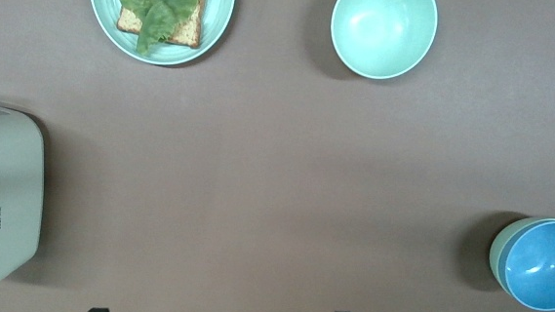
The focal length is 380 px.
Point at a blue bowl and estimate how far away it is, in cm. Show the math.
Position in the image: (523, 268)
Endpoints: (522, 220), (522, 303)
Size in the image = 303 - 220 = 83 px
Real size ≈ 12.3 cm
Distance from the camera = focal length * real size / size in the image = 380 * 12.3 / 83 = 56.3 cm
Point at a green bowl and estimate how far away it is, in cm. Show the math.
Position in the image: (384, 17)
Endpoints: (331, 22), (436, 22)
Size in the image = 436 - 331 = 105 px
Real size ≈ 13.5 cm
Distance from the camera = focal length * real size / size in the image = 380 * 13.5 / 105 = 48.9 cm
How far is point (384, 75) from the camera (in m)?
0.50
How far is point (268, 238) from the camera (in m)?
0.61
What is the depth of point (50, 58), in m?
0.56
